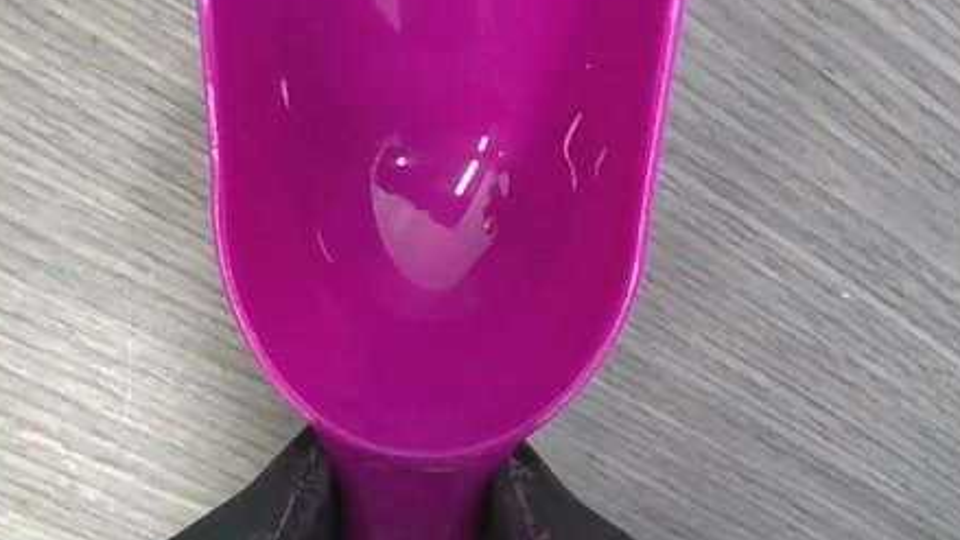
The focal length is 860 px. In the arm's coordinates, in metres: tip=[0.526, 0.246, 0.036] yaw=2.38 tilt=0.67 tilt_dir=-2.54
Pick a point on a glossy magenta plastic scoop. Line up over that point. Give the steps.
Glossy magenta plastic scoop: pixel (440, 5)
Spot straight below the gripper: (415, 452)
Offset right in the picture ~ 0.000 m
Offset up in the picture ~ 0.070 m
Picture right, in the arm's axes = (cos(yaw), sin(yaw)) = (cos(2.38), sin(2.38)) = (-0.724, 0.690)
Picture up, in the arm's axes = (-sin(yaw), cos(yaw)) = (-0.690, -0.724)
Move = offset right * picture right + offset up * picture up = 0.000 * (-0.724, 0.690) + 0.070 * (-0.690, -0.724) = (-0.048, -0.051) m
Goal = tip + move = (0.526, 0.246) + (-0.048, -0.051) = (0.478, 0.195) m
Length of the move = sqrt((-0.048)**2 + (-0.051)**2) = 0.070 m
Lined up already (within 0.02 m)? 0.070 >= 0.02, so no
